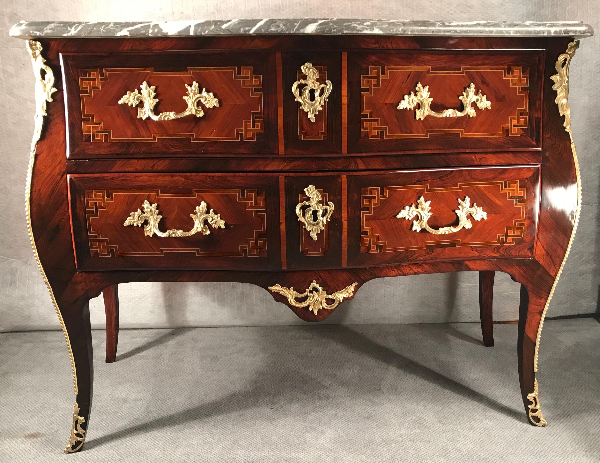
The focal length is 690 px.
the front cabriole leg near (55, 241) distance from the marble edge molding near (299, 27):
2.1 ft
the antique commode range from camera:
4.5 ft
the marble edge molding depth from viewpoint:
4.3 ft
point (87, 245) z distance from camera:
4.6 ft
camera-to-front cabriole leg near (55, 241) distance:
4.6 ft
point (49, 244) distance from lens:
4.6 ft
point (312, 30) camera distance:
4.3 ft
